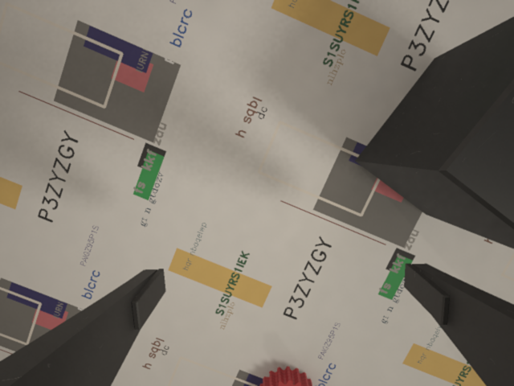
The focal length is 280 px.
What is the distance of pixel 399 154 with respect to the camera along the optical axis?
0.126 m

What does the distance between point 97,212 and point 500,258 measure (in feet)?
0.867

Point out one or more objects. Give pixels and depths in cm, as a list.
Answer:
- block (456, 138): 9.6 cm

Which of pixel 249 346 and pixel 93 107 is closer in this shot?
pixel 93 107

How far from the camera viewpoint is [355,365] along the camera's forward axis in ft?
0.652

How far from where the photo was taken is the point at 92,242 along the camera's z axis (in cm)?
18.8

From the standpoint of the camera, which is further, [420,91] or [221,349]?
[221,349]

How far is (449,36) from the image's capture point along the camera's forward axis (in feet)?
0.546

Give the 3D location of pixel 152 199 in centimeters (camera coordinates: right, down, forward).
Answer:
(-6.7, 0.4, 18.3)

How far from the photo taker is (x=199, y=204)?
18.3cm

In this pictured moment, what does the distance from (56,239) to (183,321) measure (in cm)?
10.0

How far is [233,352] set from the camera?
0.199m

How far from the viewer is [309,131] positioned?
0.175 metres

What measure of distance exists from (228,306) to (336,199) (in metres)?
0.102

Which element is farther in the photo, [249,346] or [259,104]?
[249,346]

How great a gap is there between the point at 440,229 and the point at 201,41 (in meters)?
0.189

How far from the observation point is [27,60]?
6.74 inches

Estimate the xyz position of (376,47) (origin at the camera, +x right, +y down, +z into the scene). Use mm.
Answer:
(70, -86, 168)
